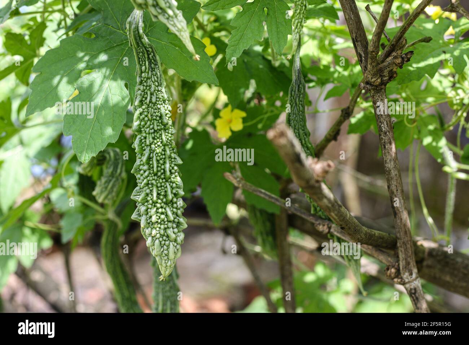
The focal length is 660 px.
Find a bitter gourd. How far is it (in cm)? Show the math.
Pixel: (155, 156)
Edge pixels: (140, 12), (166, 276)
Span in the image = √((166 − 140)² + (276 − 12)²) = 265 px
Real span ≈ 24.0 cm
Distance from the camera = focal length × real span / span in the image = 660 × 24.0 / 265 = 59.8 cm
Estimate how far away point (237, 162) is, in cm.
83.6
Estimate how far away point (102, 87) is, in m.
0.64
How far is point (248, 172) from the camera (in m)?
0.83
